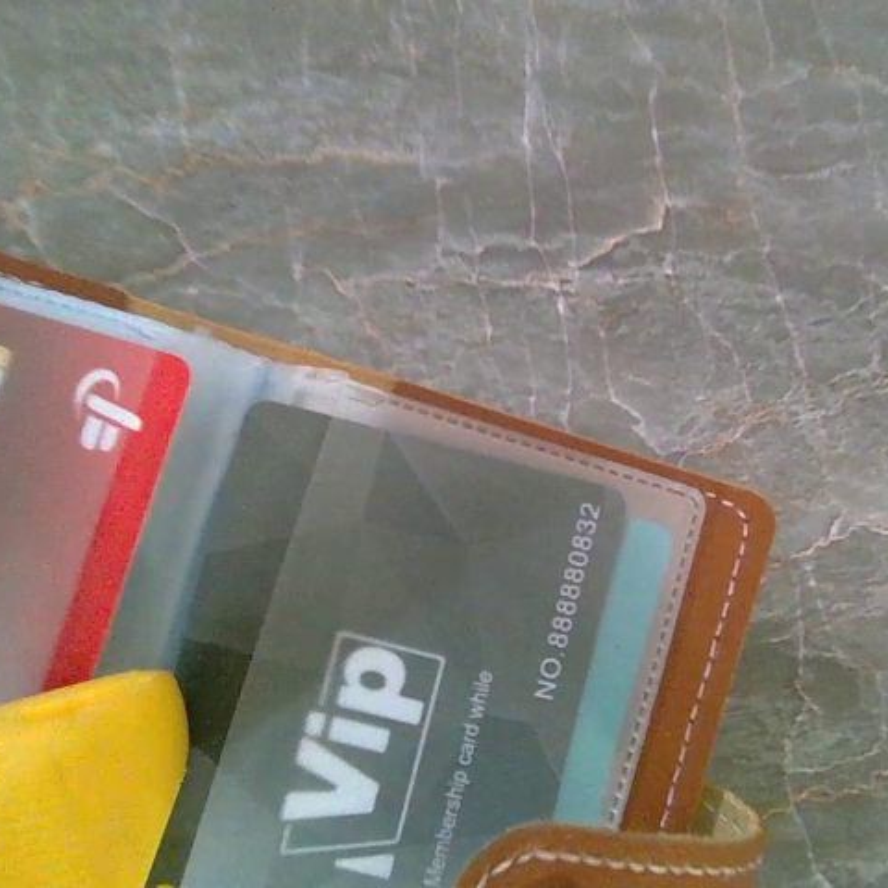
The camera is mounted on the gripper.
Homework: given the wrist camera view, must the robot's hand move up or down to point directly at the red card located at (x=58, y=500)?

up

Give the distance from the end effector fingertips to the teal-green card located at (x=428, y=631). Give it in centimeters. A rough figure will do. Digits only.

2

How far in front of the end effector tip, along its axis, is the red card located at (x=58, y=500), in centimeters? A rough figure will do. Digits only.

1

